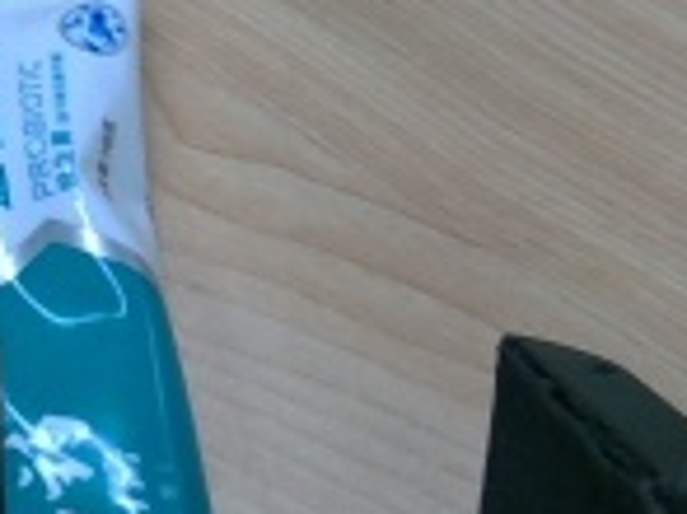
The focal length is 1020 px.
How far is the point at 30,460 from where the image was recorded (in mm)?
142

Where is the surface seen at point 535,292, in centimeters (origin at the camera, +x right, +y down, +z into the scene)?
(3.4, 0.7, 19.5)

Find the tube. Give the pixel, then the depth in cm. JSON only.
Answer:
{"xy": [95, 488], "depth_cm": 14.1}

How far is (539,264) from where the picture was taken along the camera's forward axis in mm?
198

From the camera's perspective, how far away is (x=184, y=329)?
178mm

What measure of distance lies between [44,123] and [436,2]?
92 millimetres

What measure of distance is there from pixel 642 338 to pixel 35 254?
0.361 feet

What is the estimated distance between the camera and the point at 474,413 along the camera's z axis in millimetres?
182

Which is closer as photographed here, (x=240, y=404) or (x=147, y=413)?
(x=147, y=413)

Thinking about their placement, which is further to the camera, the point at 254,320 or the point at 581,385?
the point at 254,320

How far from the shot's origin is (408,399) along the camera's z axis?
0.594ft

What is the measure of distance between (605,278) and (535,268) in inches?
0.51

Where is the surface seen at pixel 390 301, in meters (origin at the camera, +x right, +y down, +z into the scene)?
(0.008, 0.008, 0.189)

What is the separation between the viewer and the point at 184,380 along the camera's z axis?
6.30 inches

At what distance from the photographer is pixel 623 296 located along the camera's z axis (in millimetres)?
199

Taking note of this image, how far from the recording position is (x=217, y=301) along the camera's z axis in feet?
0.60

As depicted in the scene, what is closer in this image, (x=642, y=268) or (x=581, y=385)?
(x=581, y=385)

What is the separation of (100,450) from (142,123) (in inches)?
2.59
